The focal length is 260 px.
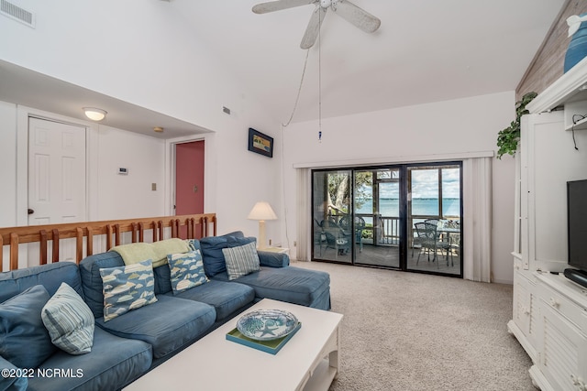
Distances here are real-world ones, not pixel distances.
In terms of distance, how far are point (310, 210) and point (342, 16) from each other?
335 centimetres

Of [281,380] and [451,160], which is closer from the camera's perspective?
[281,380]

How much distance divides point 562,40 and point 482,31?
0.69 meters

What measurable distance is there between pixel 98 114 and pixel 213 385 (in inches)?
113

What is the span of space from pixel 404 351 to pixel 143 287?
2.16 meters

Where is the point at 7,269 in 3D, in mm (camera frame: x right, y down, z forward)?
(-2817, 732, 2525)

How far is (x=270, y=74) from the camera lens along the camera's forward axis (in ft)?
12.8

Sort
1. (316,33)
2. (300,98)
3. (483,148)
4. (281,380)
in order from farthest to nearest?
(300,98), (483,148), (316,33), (281,380)

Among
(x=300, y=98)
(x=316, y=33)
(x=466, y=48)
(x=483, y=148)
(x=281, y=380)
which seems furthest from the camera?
(x=300, y=98)

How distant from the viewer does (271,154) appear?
493cm

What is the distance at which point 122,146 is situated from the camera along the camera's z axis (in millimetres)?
3506

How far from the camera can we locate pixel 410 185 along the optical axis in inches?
169

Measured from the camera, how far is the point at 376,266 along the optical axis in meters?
4.57

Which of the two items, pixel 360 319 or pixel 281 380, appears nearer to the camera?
pixel 281 380

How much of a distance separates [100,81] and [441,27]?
3502 mm

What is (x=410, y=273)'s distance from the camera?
423 centimetres

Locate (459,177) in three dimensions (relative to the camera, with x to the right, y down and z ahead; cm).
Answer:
(259, -29, 401)

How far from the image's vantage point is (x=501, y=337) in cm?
229

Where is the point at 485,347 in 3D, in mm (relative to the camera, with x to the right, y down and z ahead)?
(1609, 1275, 2145)

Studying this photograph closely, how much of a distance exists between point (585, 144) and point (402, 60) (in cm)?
215

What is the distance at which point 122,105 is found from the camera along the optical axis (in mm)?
2619

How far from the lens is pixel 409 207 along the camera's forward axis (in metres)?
4.31

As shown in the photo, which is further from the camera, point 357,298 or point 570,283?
point 357,298
